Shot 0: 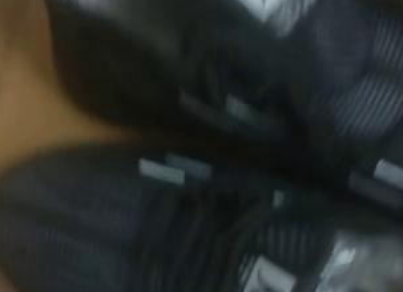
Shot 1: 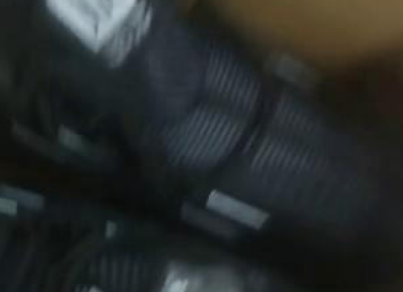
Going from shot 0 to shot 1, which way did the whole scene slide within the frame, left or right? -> left
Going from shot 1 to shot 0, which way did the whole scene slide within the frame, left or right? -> right
